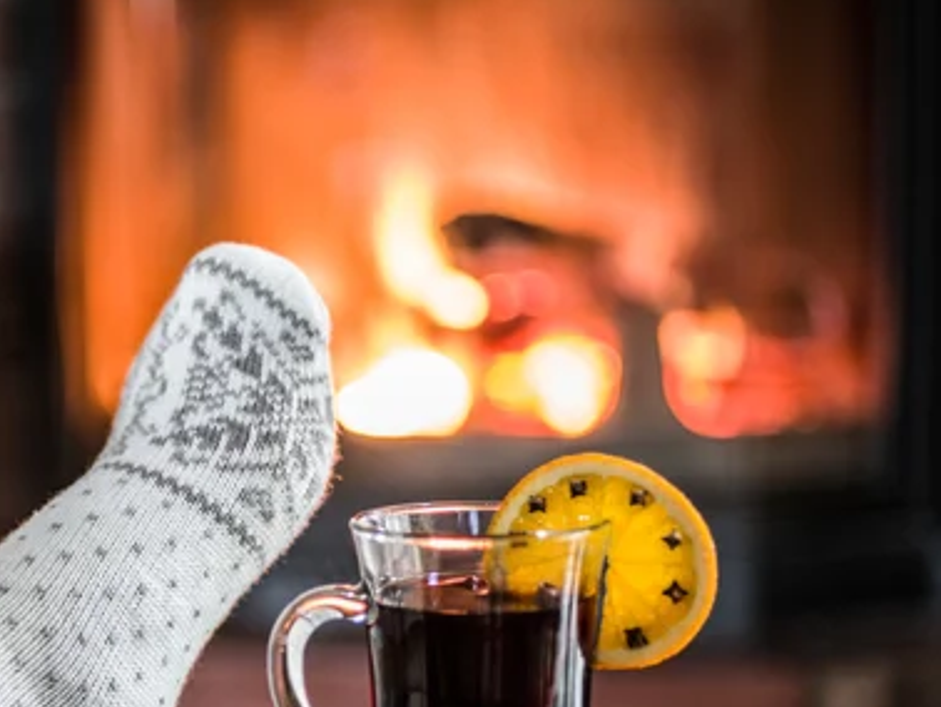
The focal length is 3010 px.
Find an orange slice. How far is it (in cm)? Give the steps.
Position in the image: (636, 551)
Endpoints: (546, 464), (695, 636)
Size in pixels = sqrt((695 - 546)^2 + (636 - 464)^2) = 228 px
Actual size: about 6.7 cm
Distance = focal length * actual size / size in pixels = 3010 * 6.7 / 228 = 88.5 cm
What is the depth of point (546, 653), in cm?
84.5
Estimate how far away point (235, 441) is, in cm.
103.4
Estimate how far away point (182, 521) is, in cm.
99.0
